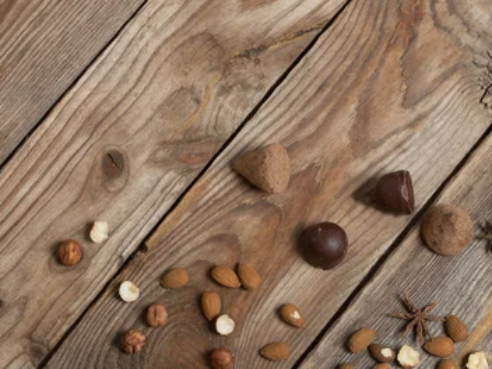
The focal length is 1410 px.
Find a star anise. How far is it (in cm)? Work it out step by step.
Location: (417, 317)
Endpoints: (400, 298), (428, 334)
Span in the image = √((428 - 400)² + (334 - 298)²) = 46 px
True span ≈ 3.6 cm
Depth = focal length × true span / span in the image = 1410 × 3.6 / 46 = 110.3 cm
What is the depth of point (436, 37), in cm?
113.4
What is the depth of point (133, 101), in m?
1.117
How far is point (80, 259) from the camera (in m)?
1.098
